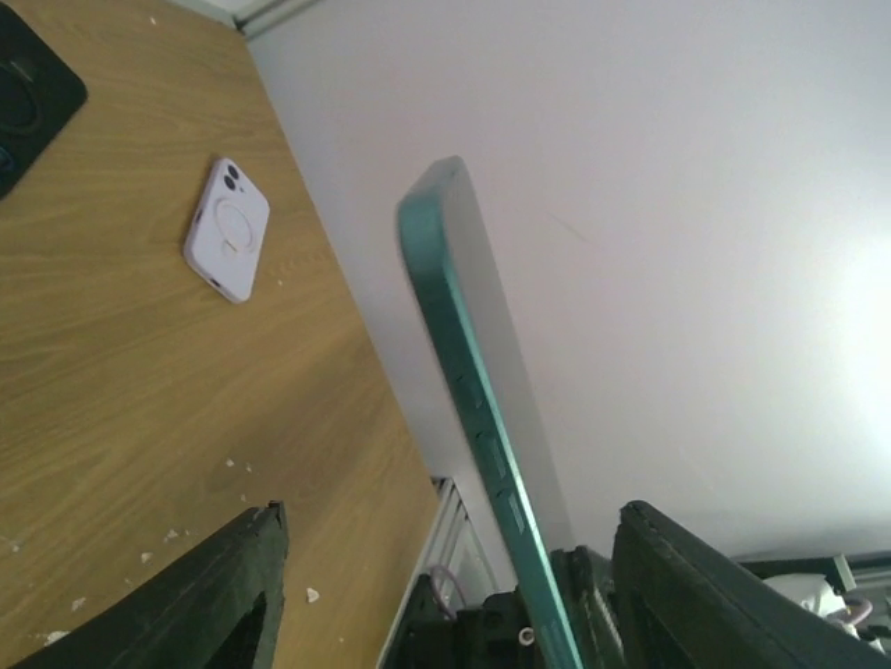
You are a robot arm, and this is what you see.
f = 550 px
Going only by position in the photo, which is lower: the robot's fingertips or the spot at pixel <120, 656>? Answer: the spot at pixel <120, 656>
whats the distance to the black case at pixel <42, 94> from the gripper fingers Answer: approx. 44.2 centimeters
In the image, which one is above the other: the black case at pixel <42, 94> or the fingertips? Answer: the black case at pixel <42, 94>
